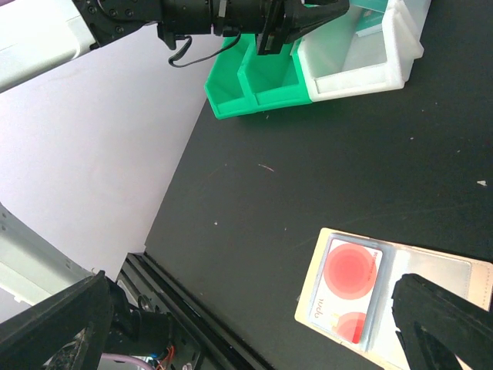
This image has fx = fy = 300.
Query: If the end effector should aim straight at the card at x=343, y=290, what in-plane move is needed?
A) left: 9 centimetres, up: 15 centimetres B) left: 9 centimetres, down: 15 centimetres C) right: 9 centimetres, down: 15 centimetres D) right: 9 centimetres, up: 15 centimetres
Result: C)
Query: how far r the fingers from the tan bifold wallet
A) 6 centimetres B) 12 centimetres C) 23 centimetres D) 3 centimetres
Result: C)
